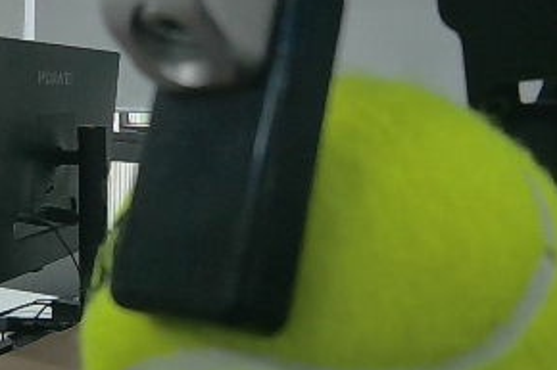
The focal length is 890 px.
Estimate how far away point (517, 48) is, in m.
0.156
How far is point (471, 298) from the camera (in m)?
0.091
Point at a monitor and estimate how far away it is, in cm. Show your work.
Position in the image: (20, 108)
Edge pixels: (8, 278), (27, 41)
Apparent size = √((27 - 8)² + (278 - 41)²) = 238 px
True size ≈ 30.7 cm
Distance from the camera = focal length × true size / apparent size = 890 × 30.7 / 238 = 114.8 cm
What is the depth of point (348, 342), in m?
0.091
